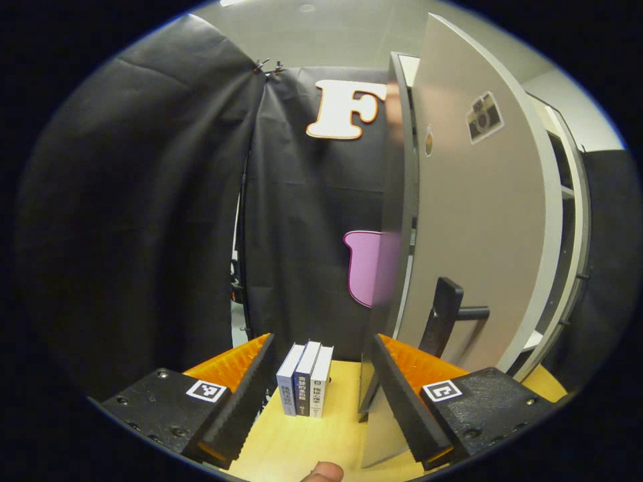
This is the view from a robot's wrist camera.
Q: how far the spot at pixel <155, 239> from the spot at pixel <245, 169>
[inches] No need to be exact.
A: It comes to 15 inches.
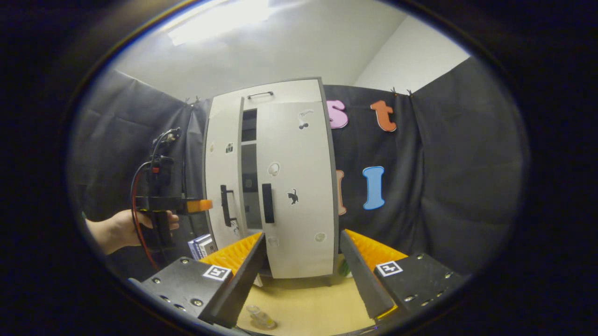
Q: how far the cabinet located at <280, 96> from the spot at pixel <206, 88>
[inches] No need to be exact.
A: It comes to 94 inches.
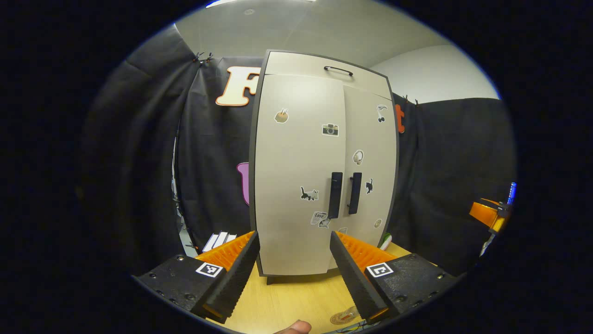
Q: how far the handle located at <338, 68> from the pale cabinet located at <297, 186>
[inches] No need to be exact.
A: It comes to 19 inches.
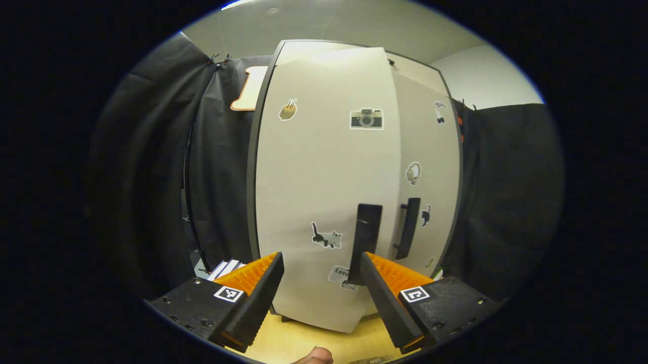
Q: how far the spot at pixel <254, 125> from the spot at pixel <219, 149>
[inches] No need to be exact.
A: It comes to 17 inches.
